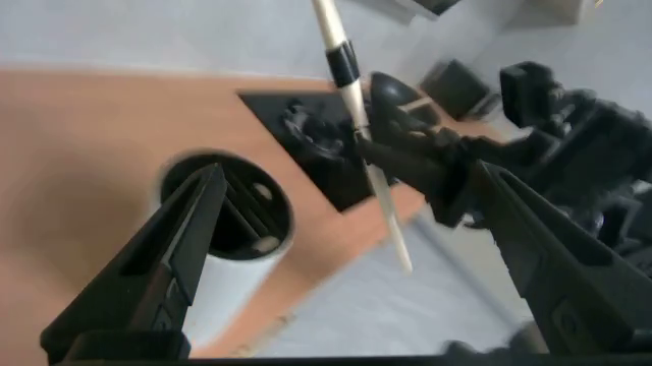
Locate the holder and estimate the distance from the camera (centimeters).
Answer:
(234, 254), 27.6 centimeters

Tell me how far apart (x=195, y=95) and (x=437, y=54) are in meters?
1.31

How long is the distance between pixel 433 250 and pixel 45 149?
7.521 feet

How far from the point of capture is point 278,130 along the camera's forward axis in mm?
843

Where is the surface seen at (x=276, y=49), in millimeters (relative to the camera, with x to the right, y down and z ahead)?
(-141, -408, 969)

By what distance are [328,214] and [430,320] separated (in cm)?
158.6

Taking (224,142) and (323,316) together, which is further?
(323,316)

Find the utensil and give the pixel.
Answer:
[382,203]

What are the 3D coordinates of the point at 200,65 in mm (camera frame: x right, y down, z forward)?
(-312, -307, 823)

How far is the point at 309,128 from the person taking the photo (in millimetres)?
927

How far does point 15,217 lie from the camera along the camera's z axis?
0.38 meters

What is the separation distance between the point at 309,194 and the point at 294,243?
157mm

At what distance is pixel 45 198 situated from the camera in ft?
1.36

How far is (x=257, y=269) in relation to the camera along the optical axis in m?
0.30

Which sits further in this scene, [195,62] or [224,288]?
[195,62]

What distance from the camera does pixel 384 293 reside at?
1886mm

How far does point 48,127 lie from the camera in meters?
0.49

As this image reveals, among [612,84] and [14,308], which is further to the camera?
[612,84]

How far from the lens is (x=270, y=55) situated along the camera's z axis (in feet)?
3.20

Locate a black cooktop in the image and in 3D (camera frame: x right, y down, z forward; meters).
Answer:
(306, 132), at (-0.050, -0.150, 0.904)
